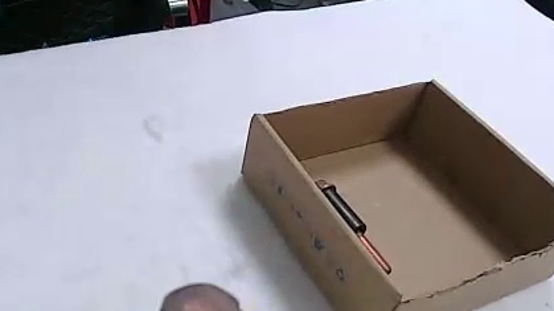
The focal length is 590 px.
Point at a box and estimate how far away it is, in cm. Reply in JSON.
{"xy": [315, 234], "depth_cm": 40.1}
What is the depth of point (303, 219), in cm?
41.1
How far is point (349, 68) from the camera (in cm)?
62.5
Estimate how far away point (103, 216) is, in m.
0.43
